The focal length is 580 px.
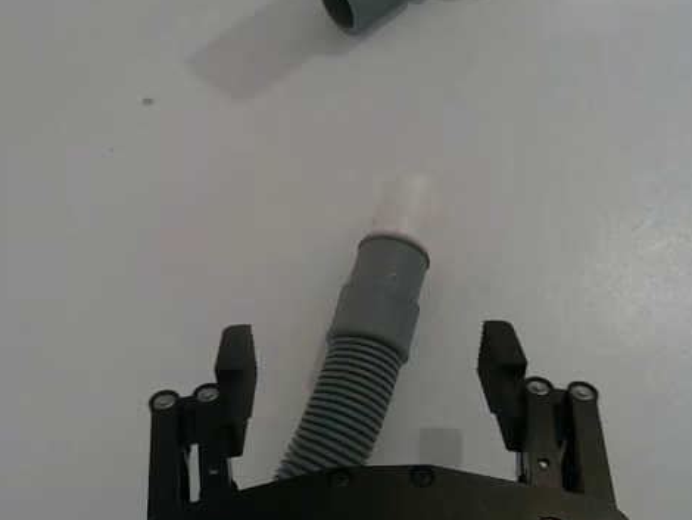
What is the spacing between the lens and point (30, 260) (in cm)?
21.4

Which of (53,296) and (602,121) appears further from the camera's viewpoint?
(602,121)

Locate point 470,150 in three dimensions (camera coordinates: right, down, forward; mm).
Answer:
(55, -48, 255)

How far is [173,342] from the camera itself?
0.632 feet

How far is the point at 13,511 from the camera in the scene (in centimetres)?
15.8

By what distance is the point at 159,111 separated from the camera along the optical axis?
27.2 cm

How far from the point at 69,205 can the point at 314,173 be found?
99 millimetres

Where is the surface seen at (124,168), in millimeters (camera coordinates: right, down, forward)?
(-94, -39, 246)

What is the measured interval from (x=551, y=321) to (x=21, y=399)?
173mm

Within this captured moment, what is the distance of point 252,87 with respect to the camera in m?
0.283

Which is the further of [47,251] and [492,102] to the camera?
[492,102]

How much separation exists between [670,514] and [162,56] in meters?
0.292

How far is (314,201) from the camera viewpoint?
0.770 feet

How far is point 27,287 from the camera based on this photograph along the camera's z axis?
0.206 m

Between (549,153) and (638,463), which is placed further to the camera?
(549,153)

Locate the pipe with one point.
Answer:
(346, 417)

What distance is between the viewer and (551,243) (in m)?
0.220

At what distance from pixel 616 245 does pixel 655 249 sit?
15 mm
